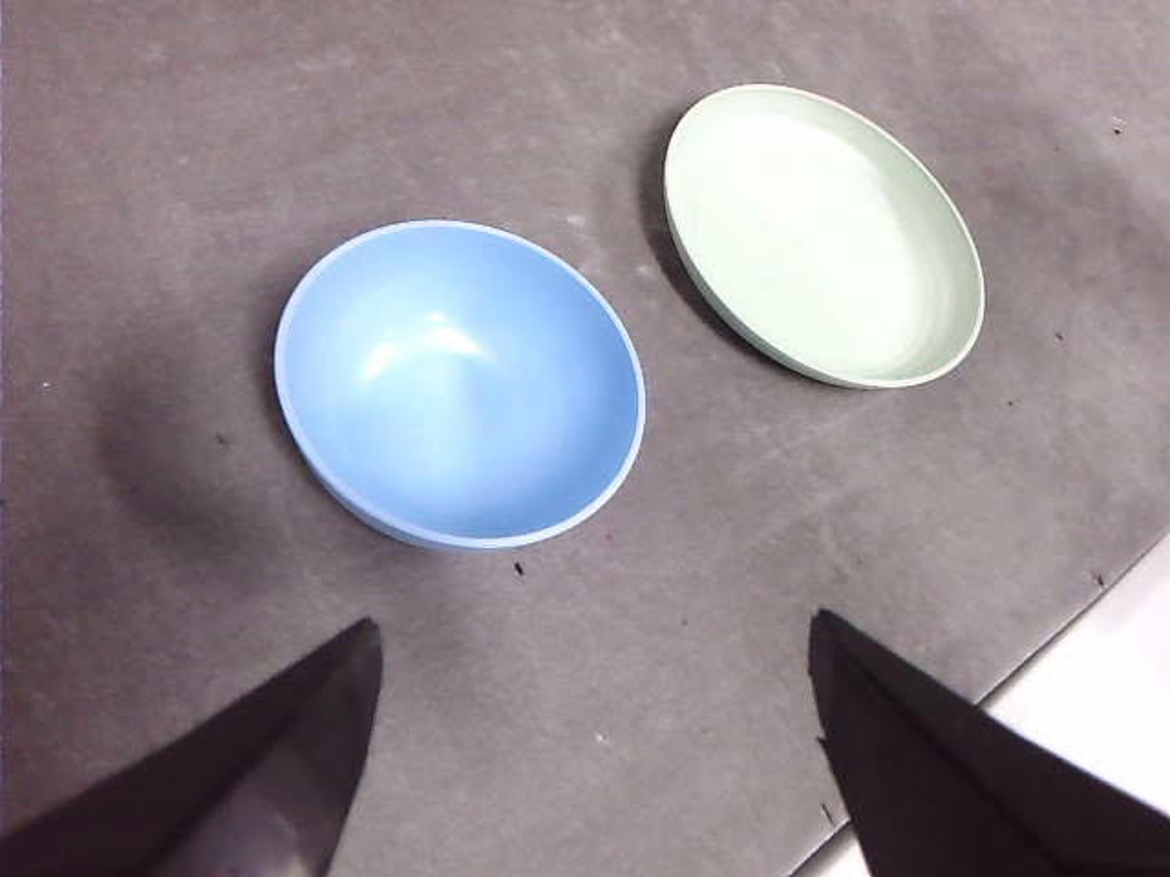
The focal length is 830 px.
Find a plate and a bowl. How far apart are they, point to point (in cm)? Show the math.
Plate: at (819, 232), depth ≈ 48.5 cm
Bowl: at (459, 380), depth ≈ 35.5 cm
Difference in the image plane ≈ 21.1 cm
Depth difference = 48.5 - 35.5 = 13.0 cm
Straight-line distance = √(difference in the image plane² + depth difference²) = √(21.1² + 13.0²) = 24.8 cm
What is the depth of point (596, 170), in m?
0.447
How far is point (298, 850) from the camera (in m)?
0.096
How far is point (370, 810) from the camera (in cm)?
28.2
